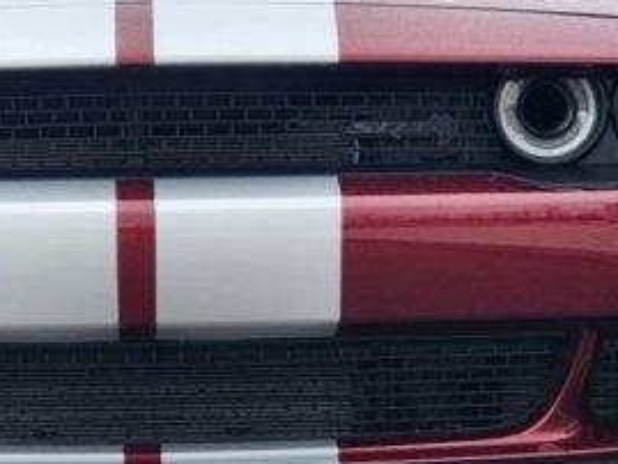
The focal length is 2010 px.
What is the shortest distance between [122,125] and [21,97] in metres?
0.14

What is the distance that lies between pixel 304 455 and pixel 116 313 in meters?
0.33

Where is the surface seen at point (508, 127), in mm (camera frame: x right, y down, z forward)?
(274, -144, 2775)

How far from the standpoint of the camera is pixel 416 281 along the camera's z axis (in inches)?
105

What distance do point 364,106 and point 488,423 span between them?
480 mm

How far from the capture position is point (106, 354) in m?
2.73

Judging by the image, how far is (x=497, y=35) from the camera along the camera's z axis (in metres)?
2.78

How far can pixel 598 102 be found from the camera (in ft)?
9.21

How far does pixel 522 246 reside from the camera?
8.87 ft

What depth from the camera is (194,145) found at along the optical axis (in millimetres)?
2721

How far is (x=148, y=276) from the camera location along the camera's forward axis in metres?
2.62

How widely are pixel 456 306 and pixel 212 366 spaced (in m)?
0.34

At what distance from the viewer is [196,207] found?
2.62 m

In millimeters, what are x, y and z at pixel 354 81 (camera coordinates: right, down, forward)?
(63, -206, 2749)

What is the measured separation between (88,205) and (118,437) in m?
0.34

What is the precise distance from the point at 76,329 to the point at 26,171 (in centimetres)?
23

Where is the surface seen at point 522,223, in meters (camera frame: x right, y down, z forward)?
(0.28, -0.01, 2.70)

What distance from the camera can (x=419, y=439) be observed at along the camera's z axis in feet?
9.19
